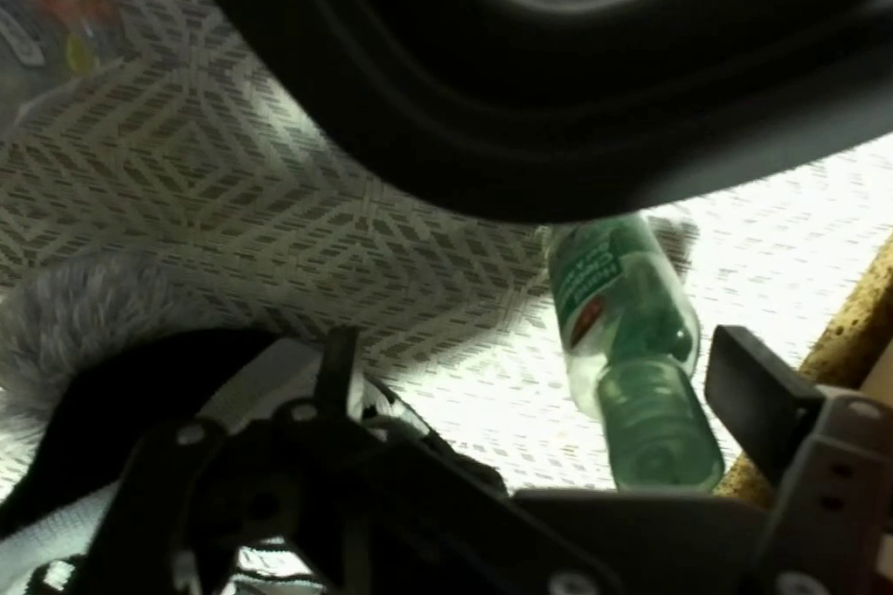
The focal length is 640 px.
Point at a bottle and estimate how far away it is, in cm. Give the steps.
Pixel: (630, 331)
Edges: (567, 370), (697, 346)
Apparent size = √((697 − 567)² + (370 − 346)²) = 132 px
Actual size ≈ 3.2 cm
Distance = focal length × actual size ÷ apparent size = 640 × 3.2 ÷ 132 = 15.5 cm
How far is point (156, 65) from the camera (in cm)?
21.2
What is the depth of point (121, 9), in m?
0.20
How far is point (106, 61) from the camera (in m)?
0.20
